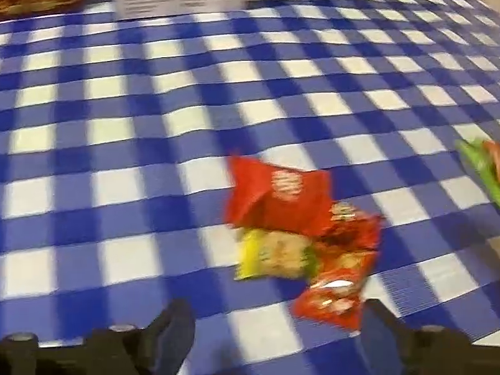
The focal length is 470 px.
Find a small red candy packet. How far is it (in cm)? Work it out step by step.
Location: (272, 198)
Opposite edges: (232, 190), (331, 205)
Apparent size = √((331 - 232)² + (205 - 190)²) = 100 px
True size ≈ 5.4 cm
Distance = focal length · true size / apparent size = 470 · 5.4 / 100 = 25.4 cm
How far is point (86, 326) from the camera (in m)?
0.197
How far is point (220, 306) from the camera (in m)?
0.219
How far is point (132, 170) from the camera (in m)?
0.276
